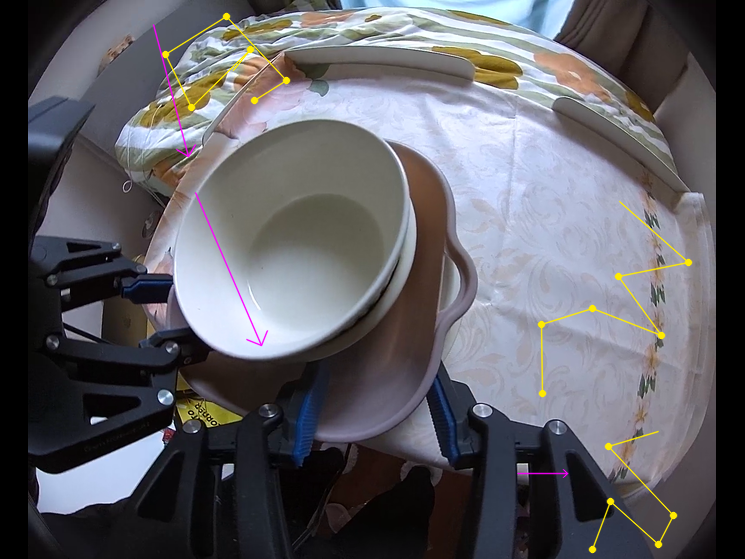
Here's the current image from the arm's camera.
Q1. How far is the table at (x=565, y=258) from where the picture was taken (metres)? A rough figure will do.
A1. 0.18 metres

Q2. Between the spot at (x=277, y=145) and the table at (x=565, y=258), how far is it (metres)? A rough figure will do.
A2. 0.23 metres

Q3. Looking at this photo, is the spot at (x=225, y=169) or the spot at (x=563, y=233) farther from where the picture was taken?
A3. the spot at (x=563, y=233)

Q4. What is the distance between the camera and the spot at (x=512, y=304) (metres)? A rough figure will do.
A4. 0.18 metres

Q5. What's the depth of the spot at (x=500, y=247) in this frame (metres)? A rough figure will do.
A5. 0.19 metres

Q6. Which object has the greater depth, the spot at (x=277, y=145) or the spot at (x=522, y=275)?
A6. the spot at (x=522, y=275)

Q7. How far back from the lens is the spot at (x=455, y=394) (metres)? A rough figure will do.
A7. 0.09 metres

